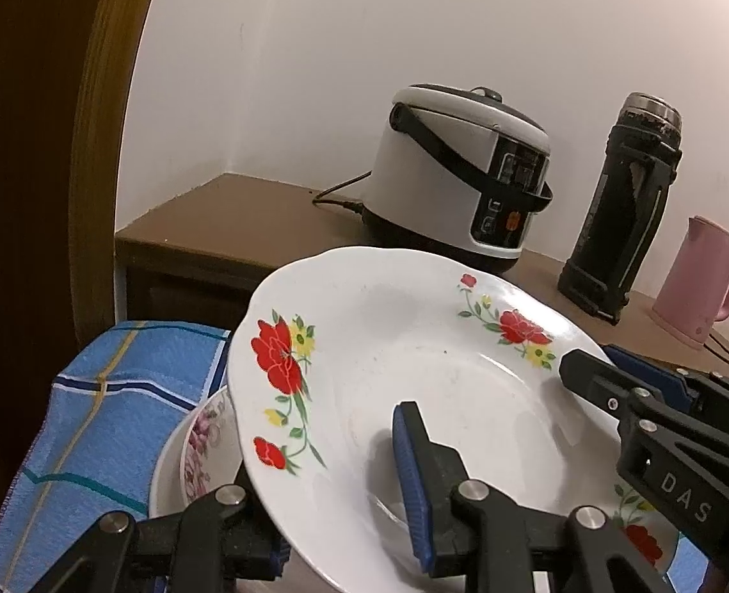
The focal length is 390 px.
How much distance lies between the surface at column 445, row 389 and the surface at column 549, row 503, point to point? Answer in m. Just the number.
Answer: 0.066
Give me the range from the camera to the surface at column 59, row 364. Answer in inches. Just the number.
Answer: 10.2
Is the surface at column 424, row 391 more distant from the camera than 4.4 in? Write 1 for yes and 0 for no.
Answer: 1
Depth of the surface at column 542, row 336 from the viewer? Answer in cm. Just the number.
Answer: 18.2
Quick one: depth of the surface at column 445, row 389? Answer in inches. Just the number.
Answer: 6.2
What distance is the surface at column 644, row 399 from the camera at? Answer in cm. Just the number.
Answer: 11.1
